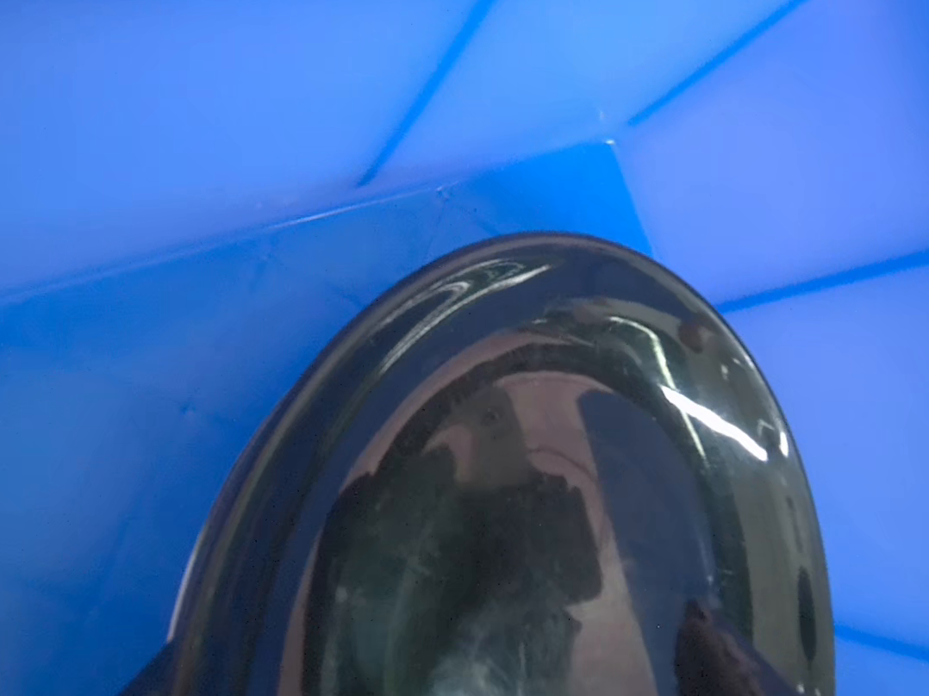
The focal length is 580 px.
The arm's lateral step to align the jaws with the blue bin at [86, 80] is 0.041 metres left.
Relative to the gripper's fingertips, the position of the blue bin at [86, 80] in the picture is higher.
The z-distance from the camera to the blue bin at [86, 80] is 0.064 metres.
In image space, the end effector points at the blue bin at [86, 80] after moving up.
